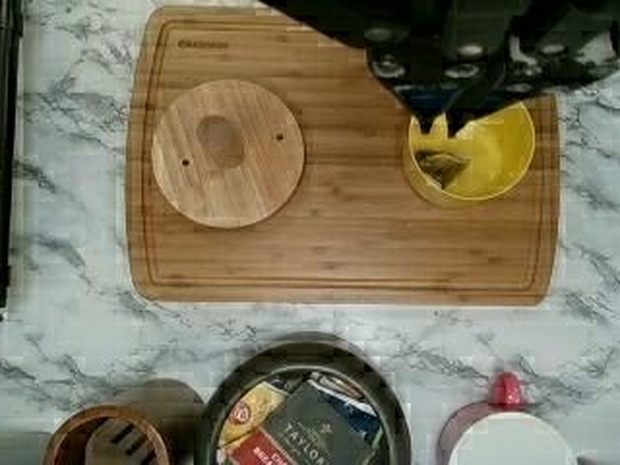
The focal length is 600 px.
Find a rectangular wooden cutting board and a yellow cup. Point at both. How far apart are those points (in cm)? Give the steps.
Rectangular wooden cutting board: at (357, 245), depth ≈ 58.0 cm
Yellow cup: at (495, 140), depth ≈ 57.5 cm
Offset across the image ≈ 16.6 cm
Depth offset = 58.0 − 57.5 = 0.5 cm
Distance = √(offset across the image² + depth offset²) = √(16.6² + 0.5²) = 16.6 cm
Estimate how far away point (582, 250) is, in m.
0.604
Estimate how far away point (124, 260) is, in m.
0.591
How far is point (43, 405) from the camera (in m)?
0.575
